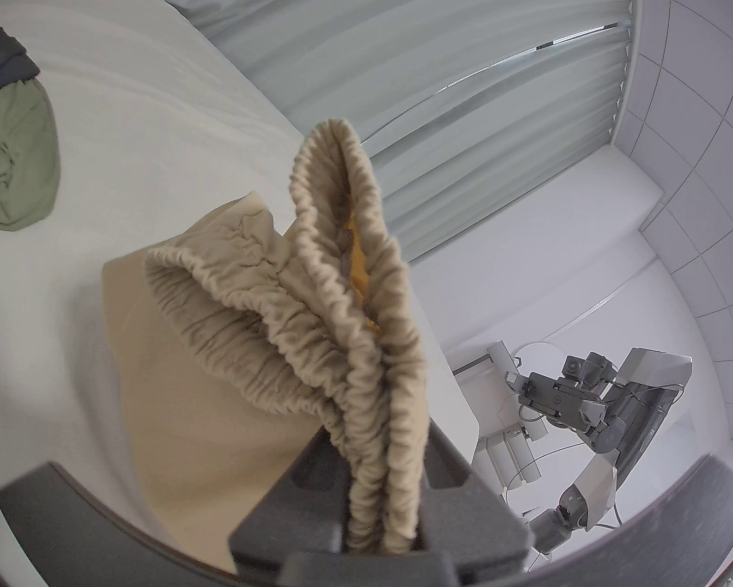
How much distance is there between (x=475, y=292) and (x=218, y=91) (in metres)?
2.17

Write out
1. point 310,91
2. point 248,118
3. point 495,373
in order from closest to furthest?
point 248,118
point 310,91
point 495,373

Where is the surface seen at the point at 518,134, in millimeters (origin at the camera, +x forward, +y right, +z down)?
(1257, 1049, -1079)

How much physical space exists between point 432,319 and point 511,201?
1.35 metres

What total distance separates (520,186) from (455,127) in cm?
107.6

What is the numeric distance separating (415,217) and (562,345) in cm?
208.1

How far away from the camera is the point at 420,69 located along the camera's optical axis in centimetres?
82.3

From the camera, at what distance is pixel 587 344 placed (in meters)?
1.94

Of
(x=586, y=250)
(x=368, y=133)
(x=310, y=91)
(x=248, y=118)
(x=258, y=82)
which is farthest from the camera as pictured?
(x=586, y=250)

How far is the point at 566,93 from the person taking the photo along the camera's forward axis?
979 millimetres

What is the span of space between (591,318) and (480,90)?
2500 millimetres

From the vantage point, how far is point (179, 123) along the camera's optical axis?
0.864 feet

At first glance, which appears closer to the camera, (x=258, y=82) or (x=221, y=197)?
(x=221, y=197)

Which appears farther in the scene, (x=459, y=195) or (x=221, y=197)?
(x=459, y=195)

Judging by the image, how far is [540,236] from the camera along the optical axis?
5.961 ft

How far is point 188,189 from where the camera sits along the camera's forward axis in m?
0.25

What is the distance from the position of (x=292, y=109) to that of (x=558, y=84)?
65.55 inches

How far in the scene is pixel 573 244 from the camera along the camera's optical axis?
1.68 metres

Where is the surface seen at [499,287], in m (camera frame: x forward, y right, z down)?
(1.958, 1.181, -0.038)

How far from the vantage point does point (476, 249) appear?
2.05m

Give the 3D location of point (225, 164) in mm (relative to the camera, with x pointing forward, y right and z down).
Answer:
(339, -243, -215)

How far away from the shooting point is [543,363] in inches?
82.77

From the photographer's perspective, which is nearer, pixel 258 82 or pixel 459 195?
pixel 258 82
